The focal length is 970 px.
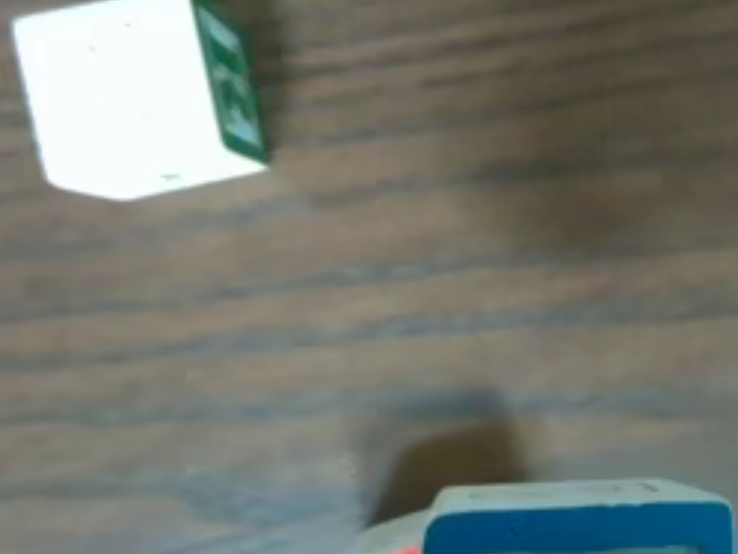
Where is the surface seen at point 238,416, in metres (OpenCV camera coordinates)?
(-0.025, 0.028, 0.204)

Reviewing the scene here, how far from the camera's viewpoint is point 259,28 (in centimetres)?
20.4

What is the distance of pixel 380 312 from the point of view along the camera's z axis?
19.9 cm

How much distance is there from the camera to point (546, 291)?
193mm

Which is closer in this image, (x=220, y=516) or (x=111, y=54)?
(x=111, y=54)

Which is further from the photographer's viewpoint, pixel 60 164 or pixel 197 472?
pixel 197 472

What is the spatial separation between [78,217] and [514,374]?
0.093 meters

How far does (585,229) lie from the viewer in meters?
0.192

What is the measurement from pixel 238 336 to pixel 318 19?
6.6 centimetres

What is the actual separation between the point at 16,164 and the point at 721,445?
0.504 ft

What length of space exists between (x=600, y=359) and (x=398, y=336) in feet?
0.135

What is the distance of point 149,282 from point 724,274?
0.116m

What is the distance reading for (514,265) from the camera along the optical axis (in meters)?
0.194

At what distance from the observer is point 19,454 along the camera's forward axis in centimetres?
21.1

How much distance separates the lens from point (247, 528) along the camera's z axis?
0.666 ft

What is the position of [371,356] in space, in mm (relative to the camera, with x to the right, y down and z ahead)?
(2, 16, 199)

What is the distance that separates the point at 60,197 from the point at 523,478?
0.358ft

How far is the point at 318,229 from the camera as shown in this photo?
0.661 feet

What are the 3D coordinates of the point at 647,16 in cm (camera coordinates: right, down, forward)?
(5.7, -5.3, 19.0)

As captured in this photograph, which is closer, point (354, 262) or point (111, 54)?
point (111, 54)

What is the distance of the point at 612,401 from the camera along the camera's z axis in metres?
0.190
